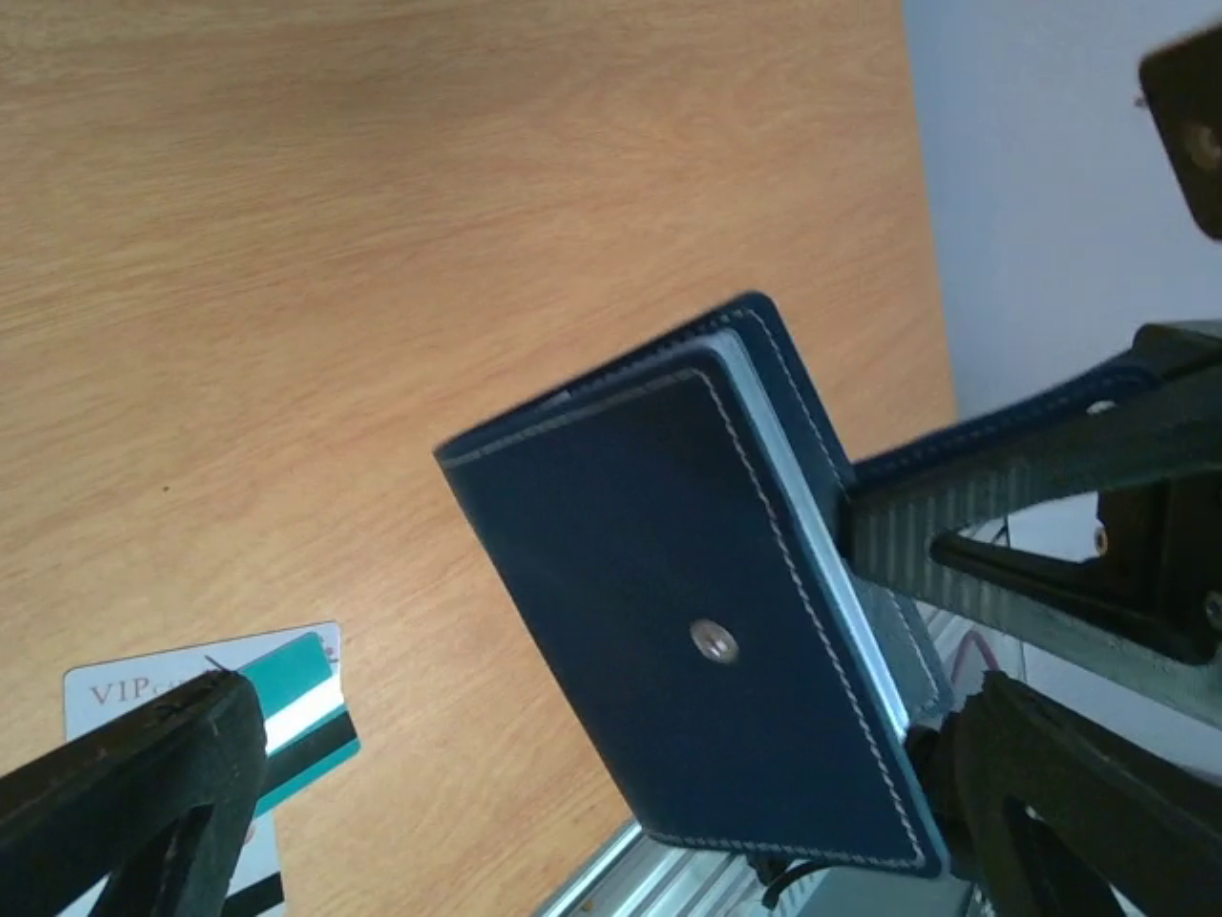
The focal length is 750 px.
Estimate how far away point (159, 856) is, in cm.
8.1
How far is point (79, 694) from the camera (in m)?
0.228
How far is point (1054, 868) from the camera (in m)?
0.080
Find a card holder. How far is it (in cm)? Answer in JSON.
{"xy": [652, 505], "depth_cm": 13.4}
